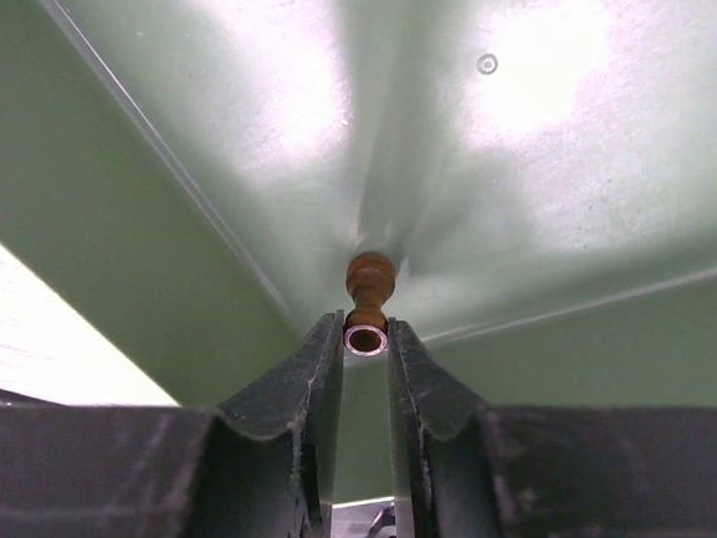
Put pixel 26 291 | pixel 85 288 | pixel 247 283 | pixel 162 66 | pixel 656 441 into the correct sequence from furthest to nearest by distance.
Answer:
pixel 26 291
pixel 247 283
pixel 162 66
pixel 85 288
pixel 656 441

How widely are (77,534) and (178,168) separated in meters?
0.13

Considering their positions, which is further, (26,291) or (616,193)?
(26,291)

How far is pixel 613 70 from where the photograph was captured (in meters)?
0.12

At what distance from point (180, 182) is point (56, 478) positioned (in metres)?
0.13

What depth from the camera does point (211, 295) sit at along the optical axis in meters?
0.15

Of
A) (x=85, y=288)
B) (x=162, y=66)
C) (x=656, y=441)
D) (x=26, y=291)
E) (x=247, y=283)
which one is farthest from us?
(x=26, y=291)

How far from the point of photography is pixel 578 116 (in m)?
0.13

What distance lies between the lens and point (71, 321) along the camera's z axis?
204 mm

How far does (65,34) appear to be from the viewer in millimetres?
125

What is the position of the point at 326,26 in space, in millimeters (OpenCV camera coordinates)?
(-8, -60, 120)

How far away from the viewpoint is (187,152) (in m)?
0.14

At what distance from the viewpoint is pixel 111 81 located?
133 millimetres

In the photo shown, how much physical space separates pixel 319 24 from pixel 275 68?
1.7 centimetres

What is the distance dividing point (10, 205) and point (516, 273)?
138mm

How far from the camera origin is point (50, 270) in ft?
0.34

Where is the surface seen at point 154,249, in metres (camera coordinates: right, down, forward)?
(-0.055, -0.005, 0.133)

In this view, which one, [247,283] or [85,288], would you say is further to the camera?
[247,283]

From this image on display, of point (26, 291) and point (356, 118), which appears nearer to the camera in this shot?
point (356, 118)

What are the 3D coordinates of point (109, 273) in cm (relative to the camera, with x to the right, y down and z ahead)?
(-5.9, 0.1, 11.7)

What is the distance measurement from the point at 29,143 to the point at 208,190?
0.05 m

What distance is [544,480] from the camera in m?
0.03
